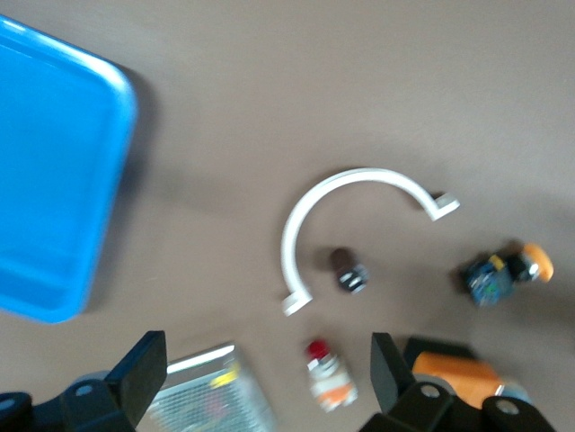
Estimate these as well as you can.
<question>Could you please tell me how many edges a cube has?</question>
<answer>Twelve edges</answer>
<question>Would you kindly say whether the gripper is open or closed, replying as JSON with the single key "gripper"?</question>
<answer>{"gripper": "open"}</answer>
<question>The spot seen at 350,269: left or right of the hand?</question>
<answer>Right</answer>
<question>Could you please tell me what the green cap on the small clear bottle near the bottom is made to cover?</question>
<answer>The cap on that small bottle is actually red, and it covers the bottle's top.</answer>
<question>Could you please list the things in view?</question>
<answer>Blue tray, white curved piece, small dark cylinder, small bottle, mesh-like container, blue-and-orange object, orange-and-black object, gripper fingers</answer>
